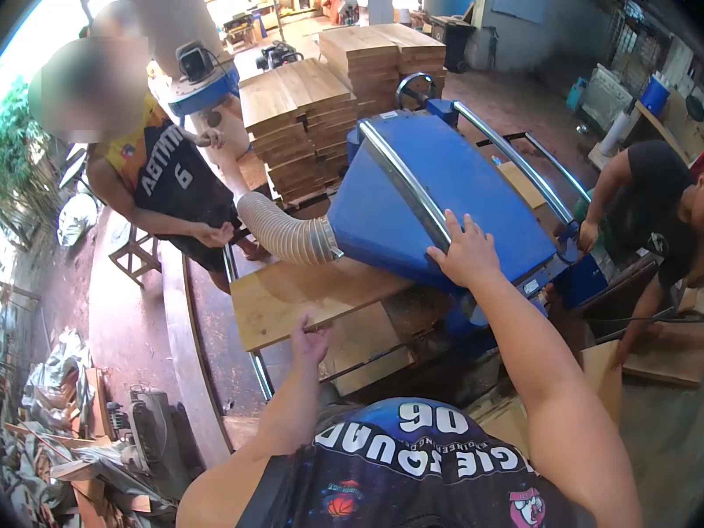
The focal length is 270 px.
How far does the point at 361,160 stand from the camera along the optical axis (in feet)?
2.222

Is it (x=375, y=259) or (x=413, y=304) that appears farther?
(x=413, y=304)

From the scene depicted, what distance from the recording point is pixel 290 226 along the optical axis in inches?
24.54

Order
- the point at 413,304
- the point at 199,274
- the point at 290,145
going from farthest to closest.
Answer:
the point at 199,274, the point at 290,145, the point at 413,304

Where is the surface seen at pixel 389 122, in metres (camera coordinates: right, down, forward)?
(0.125, -0.472, 0.811)

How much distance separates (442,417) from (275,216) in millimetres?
598

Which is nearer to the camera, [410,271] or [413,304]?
[410,271]

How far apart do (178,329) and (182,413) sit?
52.5 centimetres

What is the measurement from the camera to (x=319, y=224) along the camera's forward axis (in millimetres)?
594

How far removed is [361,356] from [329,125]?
3.359ft

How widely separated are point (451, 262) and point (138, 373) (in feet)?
6.791

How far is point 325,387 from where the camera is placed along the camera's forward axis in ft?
4.051

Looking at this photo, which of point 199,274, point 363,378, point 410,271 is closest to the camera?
point 410,271

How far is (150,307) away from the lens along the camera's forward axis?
1541mm

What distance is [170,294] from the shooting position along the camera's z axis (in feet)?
4.925

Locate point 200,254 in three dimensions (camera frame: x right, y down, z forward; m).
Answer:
(-0.640, -0.047, 1.019)

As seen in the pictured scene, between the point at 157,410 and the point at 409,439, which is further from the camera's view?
the point at 157,410

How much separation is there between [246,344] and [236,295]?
14.2 cm

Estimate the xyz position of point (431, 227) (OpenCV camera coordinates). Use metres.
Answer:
(0.170, -0.080, 0.562)

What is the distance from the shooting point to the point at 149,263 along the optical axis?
164.6 centimetres

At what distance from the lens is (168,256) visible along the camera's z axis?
5.270 ft

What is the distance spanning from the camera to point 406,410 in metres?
0.360

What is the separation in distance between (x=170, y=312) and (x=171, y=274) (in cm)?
26.4
